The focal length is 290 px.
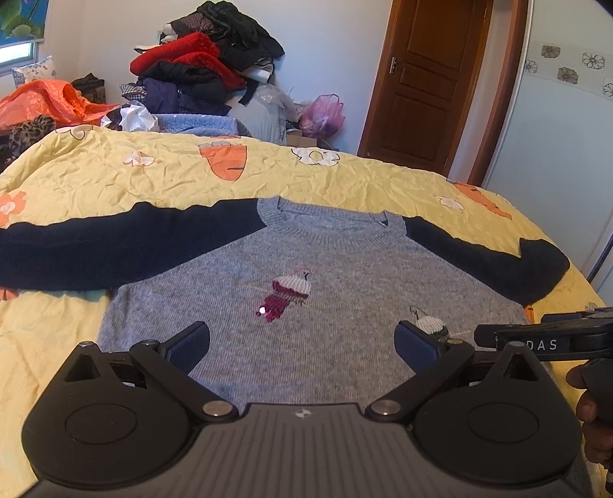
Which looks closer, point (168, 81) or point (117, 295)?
point (117, 295)

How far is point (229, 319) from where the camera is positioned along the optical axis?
0.22m

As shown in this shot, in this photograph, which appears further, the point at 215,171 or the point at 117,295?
the point at 215,171

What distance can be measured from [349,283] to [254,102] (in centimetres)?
162.0

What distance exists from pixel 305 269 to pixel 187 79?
1432mm

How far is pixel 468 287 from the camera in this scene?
30.3 centimetres

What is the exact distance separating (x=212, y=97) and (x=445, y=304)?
152.6 cm

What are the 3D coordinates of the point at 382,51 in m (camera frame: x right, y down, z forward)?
(0.630, -1.584, 1.758)

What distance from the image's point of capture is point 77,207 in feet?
0.97

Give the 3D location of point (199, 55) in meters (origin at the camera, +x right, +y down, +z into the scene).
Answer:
(-0.543, -1.049, 1.172)

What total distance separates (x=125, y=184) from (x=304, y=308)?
322mm

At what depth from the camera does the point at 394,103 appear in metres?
2.00

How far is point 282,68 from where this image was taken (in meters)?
1.85

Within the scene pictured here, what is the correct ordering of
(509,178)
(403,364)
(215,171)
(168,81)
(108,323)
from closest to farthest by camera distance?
(108,323) < (403,364) < (215,171) < (509,178) < (168,81)

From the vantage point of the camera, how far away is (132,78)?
5.771ft

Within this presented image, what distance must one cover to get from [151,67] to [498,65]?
8.225 feet

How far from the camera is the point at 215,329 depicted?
20.8 cm

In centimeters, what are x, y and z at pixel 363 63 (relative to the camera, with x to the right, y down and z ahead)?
(48.0, -148.8, 183.9)

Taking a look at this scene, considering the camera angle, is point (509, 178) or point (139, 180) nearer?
point (139, 180)

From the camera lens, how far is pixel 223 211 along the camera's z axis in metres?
0.34

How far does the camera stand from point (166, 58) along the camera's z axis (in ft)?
3.83

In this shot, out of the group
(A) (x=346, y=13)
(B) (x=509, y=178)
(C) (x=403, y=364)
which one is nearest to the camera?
(C) (x=403, y=364)

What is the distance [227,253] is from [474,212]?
0.50m
